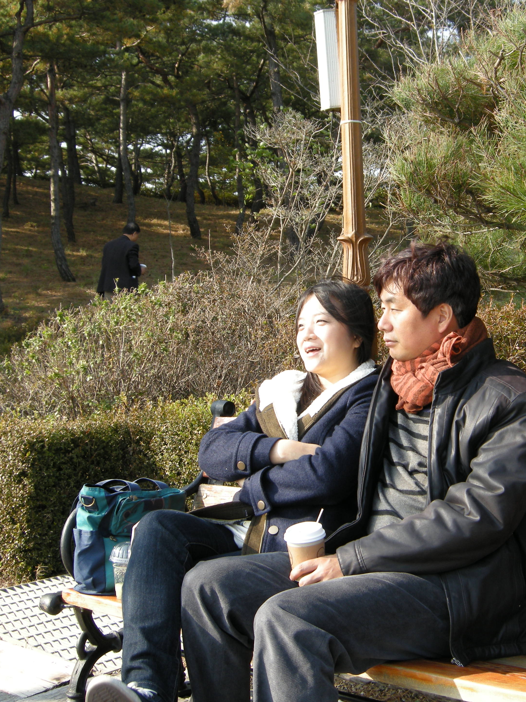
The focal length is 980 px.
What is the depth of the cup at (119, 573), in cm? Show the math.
Edges: (128, 541), (117, 598)
Real size ≈ 15.8 cm
Apparent size = √((128 − 117)² + (598 − 541)²) = 58 px
Distance from the camera = focal length × real size / apparent size = 980 × 15.8 / 58 = 267.0 cm
